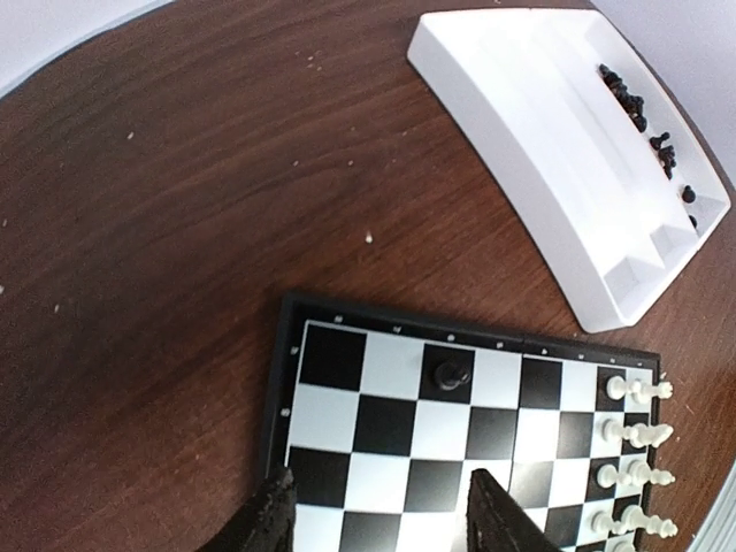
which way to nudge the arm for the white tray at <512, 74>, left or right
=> right
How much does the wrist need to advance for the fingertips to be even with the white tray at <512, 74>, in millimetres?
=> 286 mm
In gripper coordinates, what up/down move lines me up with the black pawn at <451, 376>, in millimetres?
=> down: 39 mm
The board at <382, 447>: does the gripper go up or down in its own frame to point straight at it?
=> down
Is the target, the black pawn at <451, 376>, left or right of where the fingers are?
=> right
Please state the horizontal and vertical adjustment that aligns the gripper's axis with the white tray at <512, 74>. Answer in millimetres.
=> right: 115 mm, then up: 138 mm
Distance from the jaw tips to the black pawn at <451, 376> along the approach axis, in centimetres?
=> 10.1 cm
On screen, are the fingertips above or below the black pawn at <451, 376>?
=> below
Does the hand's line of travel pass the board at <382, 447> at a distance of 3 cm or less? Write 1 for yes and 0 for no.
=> 0
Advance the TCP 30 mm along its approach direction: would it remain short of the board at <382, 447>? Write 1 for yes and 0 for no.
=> 1
